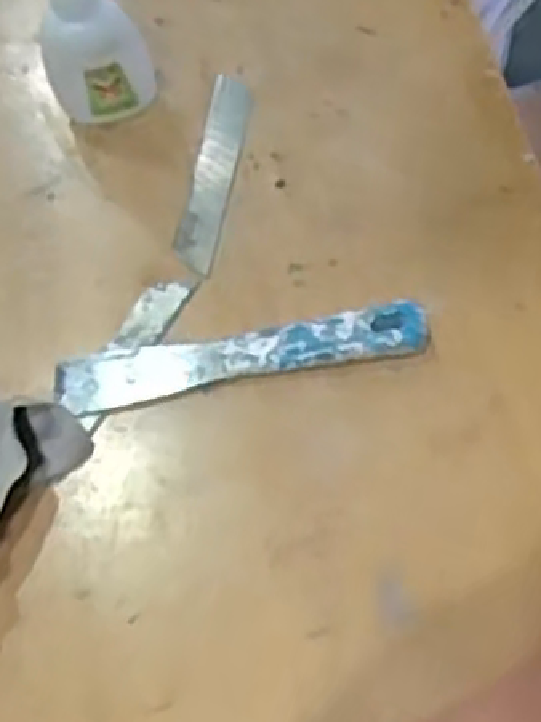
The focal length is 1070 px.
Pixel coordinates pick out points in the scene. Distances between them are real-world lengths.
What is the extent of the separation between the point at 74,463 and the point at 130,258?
0.09 m

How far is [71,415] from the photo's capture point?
39.9 centimetres

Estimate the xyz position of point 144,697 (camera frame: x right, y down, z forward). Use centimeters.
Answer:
(-4.1, 11.1, 35.6)

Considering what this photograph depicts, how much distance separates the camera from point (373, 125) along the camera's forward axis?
455 millimetres

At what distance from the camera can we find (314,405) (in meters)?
0.40

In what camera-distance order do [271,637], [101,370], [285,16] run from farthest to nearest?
[285,16]
[101,370]
[271,637]

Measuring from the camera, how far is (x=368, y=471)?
383 millimetres

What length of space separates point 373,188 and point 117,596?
0.19 m

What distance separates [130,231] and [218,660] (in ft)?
0.59

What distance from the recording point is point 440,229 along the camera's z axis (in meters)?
0.43

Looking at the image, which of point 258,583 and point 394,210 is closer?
point 258,583

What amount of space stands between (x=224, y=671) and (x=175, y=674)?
0.055 ft

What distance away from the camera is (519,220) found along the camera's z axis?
42.5 centimetres

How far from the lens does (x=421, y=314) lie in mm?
397

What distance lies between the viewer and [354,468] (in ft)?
1.26

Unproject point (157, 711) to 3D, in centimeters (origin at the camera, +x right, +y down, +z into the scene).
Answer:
(-3.7, 11.6, 35.4)

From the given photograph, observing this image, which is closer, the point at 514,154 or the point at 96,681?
the point at 96,681

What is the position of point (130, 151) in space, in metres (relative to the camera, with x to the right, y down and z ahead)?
(-0.060, -0.091, 0.466)

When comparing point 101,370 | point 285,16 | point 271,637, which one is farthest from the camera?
point 285,16

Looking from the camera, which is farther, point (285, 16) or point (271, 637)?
point (285, 16)

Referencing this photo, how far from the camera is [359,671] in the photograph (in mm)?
351

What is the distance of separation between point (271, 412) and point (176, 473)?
1.62 inches

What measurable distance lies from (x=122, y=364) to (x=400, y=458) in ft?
0.37
